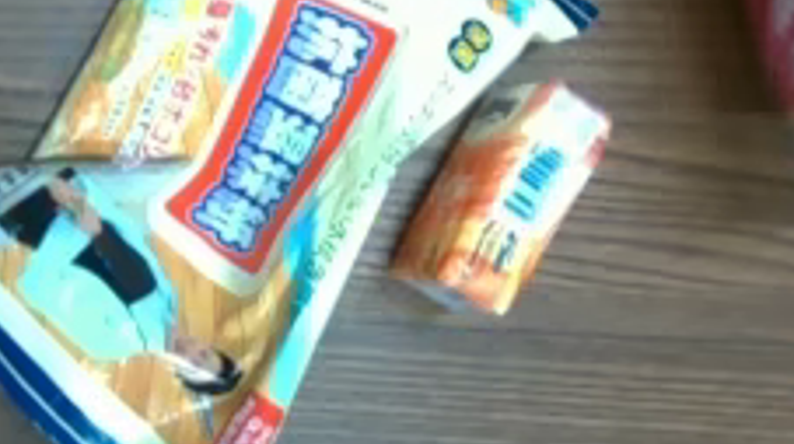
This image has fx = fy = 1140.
Question: After turning this image 90 degrees to the left, is the snack bag seen at (134, 263) in the bottom or top half?
Answer: bottom

Question: If the snack bag seen at (134, 263) is the target, which direction of camera turn would worsen the aim, left or right?
Answer: right

